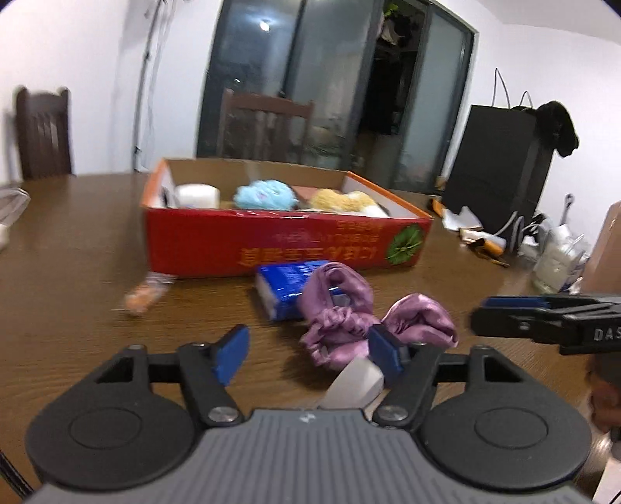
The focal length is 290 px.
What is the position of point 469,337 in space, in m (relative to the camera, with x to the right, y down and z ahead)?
(0.163, 0.079, 0.258)

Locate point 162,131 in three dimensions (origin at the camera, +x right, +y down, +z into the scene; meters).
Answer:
(-0.925, -0.808, 1.528)

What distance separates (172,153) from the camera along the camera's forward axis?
1.633 m

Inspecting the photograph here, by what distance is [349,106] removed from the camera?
2058 millimetres

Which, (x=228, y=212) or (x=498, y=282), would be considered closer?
(x=228, y=212)

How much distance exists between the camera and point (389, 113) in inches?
102.08

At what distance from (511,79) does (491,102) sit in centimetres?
38.3

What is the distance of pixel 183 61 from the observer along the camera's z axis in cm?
134.7

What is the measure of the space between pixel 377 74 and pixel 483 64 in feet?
3.750

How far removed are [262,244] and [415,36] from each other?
3246 millimetres

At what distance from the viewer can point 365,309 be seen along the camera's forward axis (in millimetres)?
206

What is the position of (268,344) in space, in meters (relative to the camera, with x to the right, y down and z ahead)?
(-0.030, 0.063, 0.209)

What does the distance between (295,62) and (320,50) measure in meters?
0.245

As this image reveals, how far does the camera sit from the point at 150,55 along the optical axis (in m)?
1.180

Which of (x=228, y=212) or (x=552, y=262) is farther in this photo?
(x=552, y=262)

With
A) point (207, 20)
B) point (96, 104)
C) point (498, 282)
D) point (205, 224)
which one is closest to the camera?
point (205, 224)

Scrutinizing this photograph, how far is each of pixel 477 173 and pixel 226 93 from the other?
100.5cm

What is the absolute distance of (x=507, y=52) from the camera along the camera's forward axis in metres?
1.858

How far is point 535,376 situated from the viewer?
21.3cm

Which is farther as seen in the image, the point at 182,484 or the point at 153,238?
the point at 153,238

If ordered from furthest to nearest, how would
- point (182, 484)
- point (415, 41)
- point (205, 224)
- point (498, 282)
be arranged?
point (415, 41) → point (498, 282) → point (205, 224) → point (182, 484)

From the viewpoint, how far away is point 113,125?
135.6 centimetres

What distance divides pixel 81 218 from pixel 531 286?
2.430ft
